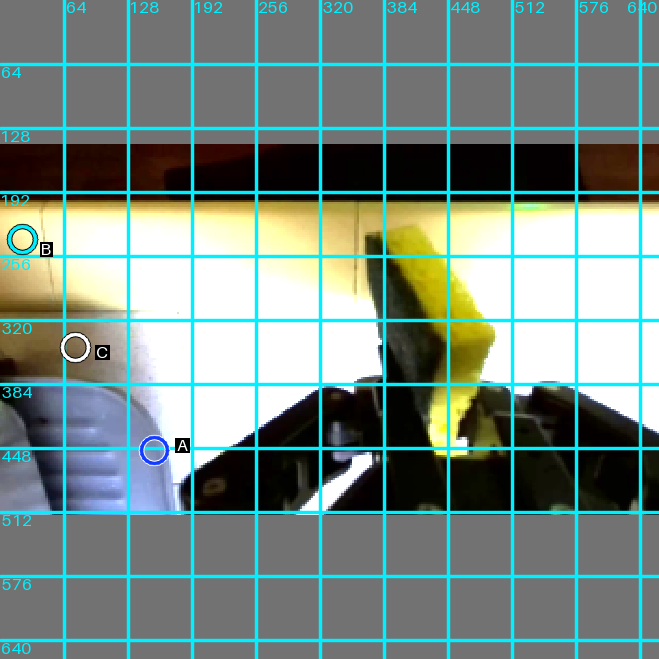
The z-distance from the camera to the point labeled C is 8.2 in.
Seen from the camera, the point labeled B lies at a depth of 7.4 in.
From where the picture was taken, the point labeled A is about 6.9 in away.
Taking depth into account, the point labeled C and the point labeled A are 3.2 in apart.
